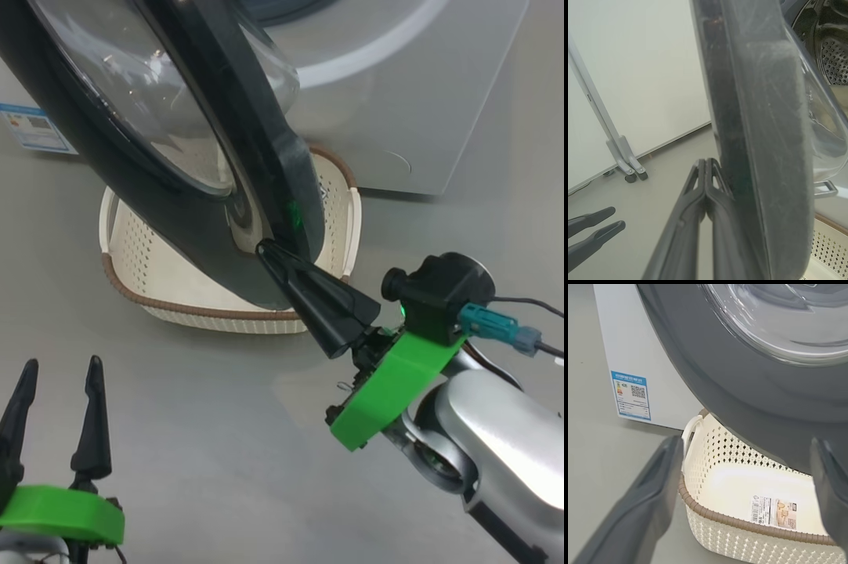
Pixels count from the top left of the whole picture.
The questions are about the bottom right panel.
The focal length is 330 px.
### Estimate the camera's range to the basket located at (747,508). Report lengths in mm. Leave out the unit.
558

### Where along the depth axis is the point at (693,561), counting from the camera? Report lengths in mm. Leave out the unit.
505

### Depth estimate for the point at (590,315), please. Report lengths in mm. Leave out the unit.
1020

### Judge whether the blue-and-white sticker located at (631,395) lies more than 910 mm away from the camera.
no

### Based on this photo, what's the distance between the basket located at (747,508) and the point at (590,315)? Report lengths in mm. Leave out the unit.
788

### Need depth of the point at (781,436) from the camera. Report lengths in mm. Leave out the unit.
318

